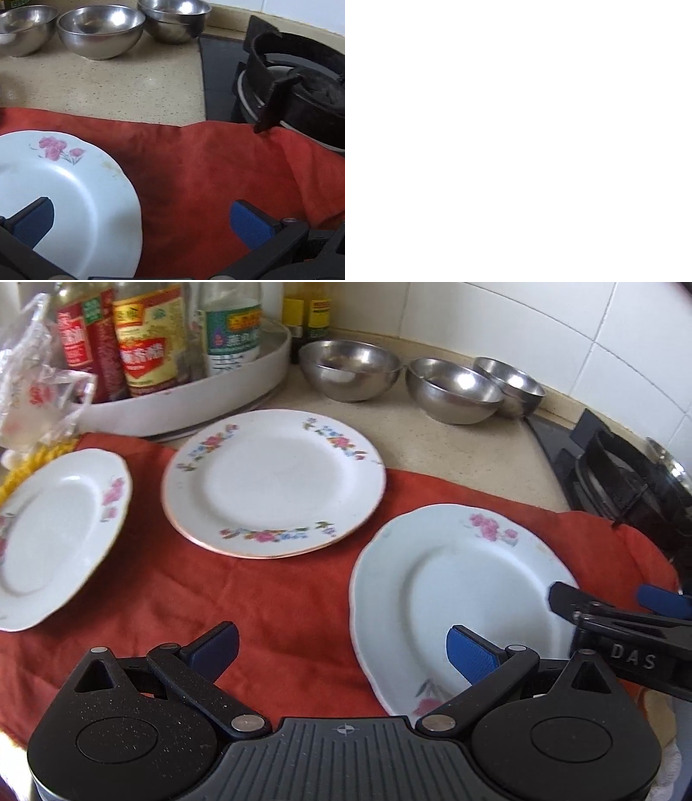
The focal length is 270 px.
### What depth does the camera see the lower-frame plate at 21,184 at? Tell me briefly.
About 7.3 inches from the camera.

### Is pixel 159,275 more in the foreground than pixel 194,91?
Yes

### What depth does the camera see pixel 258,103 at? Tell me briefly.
About 11.2 inches from the camera.

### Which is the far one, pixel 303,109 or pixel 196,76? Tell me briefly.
Farther: pixel 196,76

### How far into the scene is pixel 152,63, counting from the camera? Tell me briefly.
Estimated at 13.9 inches.

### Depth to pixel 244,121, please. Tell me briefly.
It's about 11.1 inches away.

